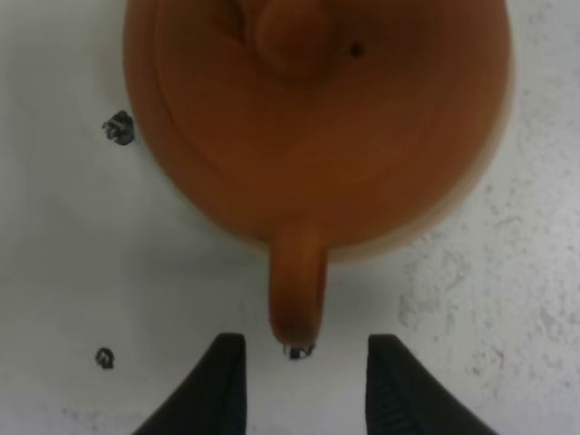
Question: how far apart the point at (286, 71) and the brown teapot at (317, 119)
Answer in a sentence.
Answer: As the crow flies, the point at (286, 71) to the brown teapot at (317, 119) is 0.011 m.

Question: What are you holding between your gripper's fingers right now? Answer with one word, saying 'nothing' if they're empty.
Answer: nothing

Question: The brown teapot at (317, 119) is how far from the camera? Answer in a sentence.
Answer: In camera coordinates, the brown teapot at (317, 119) has a depth of 0.107 m.

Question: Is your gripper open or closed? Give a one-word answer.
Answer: open

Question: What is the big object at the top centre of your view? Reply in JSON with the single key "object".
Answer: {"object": "teapot"}

